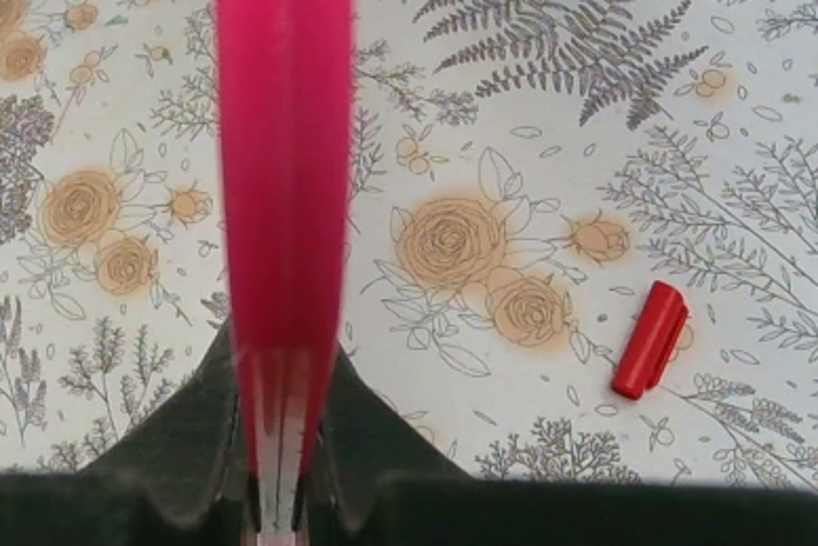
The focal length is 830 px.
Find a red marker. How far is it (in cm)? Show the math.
Position in the image: (660, 323)
Edges: (629, 396), (675, 290)
Apparent size = √((675 - 629)² + (396 - 290)²) = 116 px
Physical size ≈ 4.2 cm
Distance = focal length × physical size / apparent size = 830 × 4.2 / 116 = 30.1 cm
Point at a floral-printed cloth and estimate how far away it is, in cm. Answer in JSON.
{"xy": [694, 85], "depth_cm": 33.0}
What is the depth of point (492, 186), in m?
0.335
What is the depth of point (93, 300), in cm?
36.2
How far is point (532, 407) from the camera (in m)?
0.295
